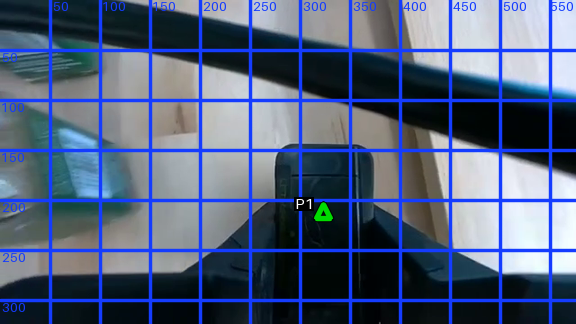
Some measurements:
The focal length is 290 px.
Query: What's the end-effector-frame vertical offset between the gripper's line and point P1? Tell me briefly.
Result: 1.3 centimetres up.
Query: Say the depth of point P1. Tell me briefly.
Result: Maybe 8.5 centimetres.
